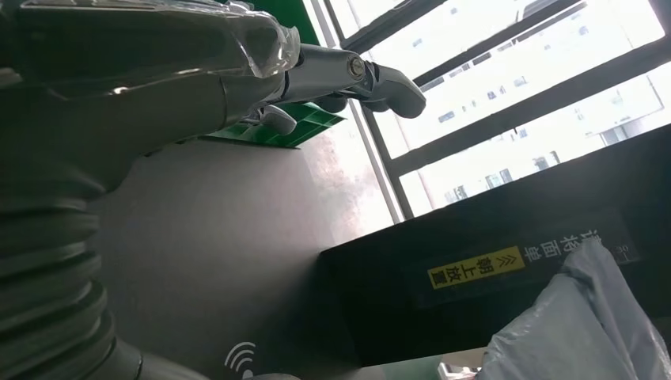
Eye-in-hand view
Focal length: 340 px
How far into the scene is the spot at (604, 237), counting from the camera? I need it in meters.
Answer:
0.261 meters
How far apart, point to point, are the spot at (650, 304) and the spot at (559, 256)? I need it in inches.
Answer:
2.5 inches
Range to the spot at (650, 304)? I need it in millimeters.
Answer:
251 millimeters
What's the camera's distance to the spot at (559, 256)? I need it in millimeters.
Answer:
275 millimeters
